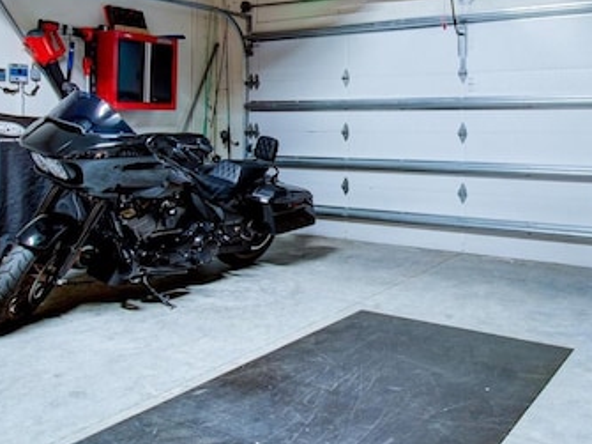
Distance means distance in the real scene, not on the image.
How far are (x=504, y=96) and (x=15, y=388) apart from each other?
4.00m

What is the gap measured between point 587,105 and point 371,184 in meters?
2.16

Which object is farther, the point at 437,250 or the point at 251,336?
the point at 437,250

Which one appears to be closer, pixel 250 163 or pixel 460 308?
pixel 460 308

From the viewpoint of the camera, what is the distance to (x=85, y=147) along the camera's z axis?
3.44 m

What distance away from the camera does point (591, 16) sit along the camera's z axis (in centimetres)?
439

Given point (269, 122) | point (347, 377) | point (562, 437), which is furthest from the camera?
point (269, 122)

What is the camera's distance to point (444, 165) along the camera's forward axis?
532cm

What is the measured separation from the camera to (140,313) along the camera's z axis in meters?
3.78

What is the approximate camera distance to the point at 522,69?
15.7 ft

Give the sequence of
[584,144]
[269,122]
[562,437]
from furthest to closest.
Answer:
1. [269,122]
2. [584,144]
3. [562,437]

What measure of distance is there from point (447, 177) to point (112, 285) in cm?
291

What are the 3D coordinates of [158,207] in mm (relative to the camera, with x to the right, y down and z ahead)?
(-867, -108, 4082)

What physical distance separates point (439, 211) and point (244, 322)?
100 inches

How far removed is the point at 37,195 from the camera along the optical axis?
4.68m

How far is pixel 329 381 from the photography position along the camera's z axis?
2.72 metres

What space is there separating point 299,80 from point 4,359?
400 centimetres

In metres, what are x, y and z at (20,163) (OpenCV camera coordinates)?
(-1.91, -0.44, 4.57)

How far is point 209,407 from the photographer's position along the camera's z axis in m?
2.53

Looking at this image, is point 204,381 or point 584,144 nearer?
point 204,381

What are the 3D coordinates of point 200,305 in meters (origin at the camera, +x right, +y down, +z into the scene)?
(-0.56, 0.49, 3.92)

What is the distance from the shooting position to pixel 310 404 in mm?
2522

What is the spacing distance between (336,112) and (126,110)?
77.8 inches
